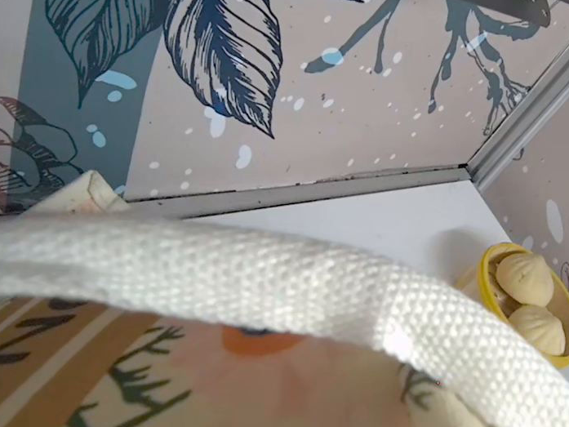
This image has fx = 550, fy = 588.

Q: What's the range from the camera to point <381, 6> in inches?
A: 21.3 in
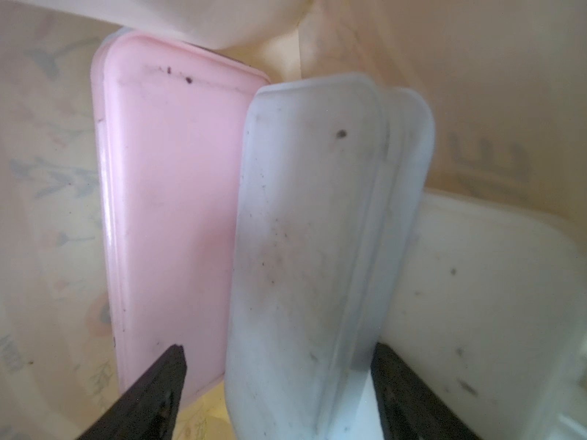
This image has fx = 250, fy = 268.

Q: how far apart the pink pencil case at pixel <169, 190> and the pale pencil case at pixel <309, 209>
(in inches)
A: 2.6 in
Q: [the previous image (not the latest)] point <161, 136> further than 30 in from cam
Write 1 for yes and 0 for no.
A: 0
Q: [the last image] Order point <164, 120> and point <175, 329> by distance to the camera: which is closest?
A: Point <164, 120>
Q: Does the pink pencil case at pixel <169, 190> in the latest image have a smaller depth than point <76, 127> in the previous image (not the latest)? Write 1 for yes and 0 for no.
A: 1
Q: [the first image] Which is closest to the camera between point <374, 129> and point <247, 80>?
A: Point <247, 80>
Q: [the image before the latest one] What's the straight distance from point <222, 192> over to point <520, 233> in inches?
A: 20.1 in
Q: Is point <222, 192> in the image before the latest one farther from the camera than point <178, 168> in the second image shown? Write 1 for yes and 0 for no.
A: 1
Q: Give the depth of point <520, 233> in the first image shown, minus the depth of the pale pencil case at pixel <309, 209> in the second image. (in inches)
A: 30.3 in
